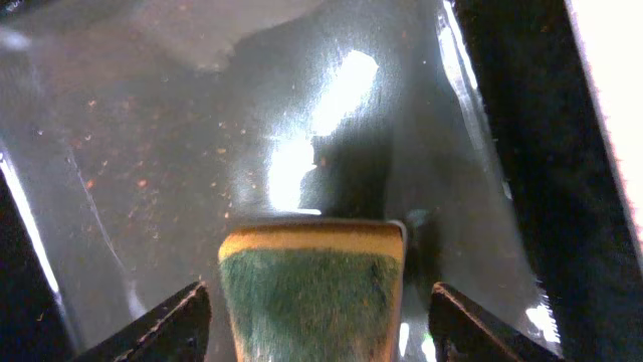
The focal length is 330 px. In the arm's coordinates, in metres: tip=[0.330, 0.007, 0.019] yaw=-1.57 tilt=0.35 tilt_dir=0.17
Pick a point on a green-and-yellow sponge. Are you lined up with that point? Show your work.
Green-and-yellow sponge: pixel (312, 292)
Spot straight below the gripper: (317, 299)
Error right in the picture ≈ -0.001 m
Error up in the picture ≈ 0.002 m
Picture right, in the arm's axes = (cos(yaw), sin(yaw)) = (cos(-1.57), sin(-1.57)) = (0.001, -1.000)
Picture up, in the arm's axes = (-sin(yaw), cos(yaw)) = (1.000, 0.001)
Move = error right × picture right + error up × picture up = -0.001 × (0.001, -1.000) + 0.002 × (1.000, 0.001) = (0.002, 0.001) m
New position = tip + move = (0.330, 0.007) + (0.002, 0.001) = (0.332, 0.008) m
Distance to move = √(0.002² + 0.001²) = 0.002 m
Lined up (within 0.02 m)? 0.002 < 0.02, so yes
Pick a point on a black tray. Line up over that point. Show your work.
Black tray: pixel (151, 120)
Spot straight below the gripper: (317, 299)
Error right in the picture ≈ -0.063 m
Error up in the picture ≈ 0.054 m
Picture right, in the arm's axes = (cos(yaw), sin(yaw)) = (cos(-1.57), sin(-1.57)) = (0.001, -1.000)
Picture up, in the arm's axes = (-sin(yaw), cos(yaw)) = (1.000, 0.001)
Move = error right × picture right + error up × picture up = -0.063 × (0.001, -1.000) + 0.054 × (1.000, 0.001) = (0.054, 0.063) m
New position = tip + move = (0.330, 0.007) + (0.054, 0.063) = (0.384, 0.070) m
Distance to move = √(0.054² + 0.063²) = 0.083 m
Already lined up (within 0.02 m)? 0.083 ≥ 0.02, so no
